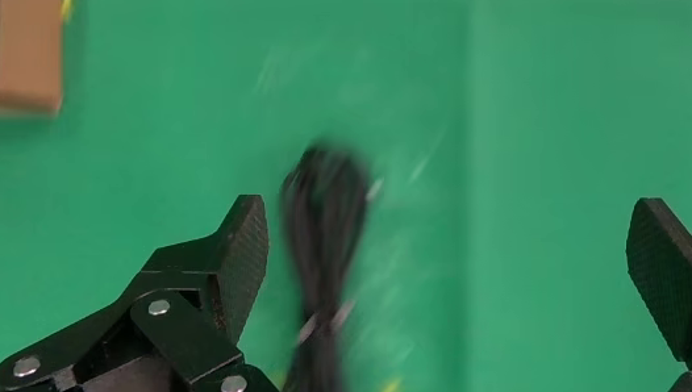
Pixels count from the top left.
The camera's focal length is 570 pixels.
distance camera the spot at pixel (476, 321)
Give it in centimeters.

32.9 centimeters

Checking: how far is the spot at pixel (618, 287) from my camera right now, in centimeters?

31.8 centimeters

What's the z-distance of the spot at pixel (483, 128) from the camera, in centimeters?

32.8 centimeters

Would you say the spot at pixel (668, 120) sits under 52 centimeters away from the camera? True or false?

true

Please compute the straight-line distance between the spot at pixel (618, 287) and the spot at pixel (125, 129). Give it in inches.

12.1 inches

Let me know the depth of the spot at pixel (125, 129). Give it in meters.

0.359 meters

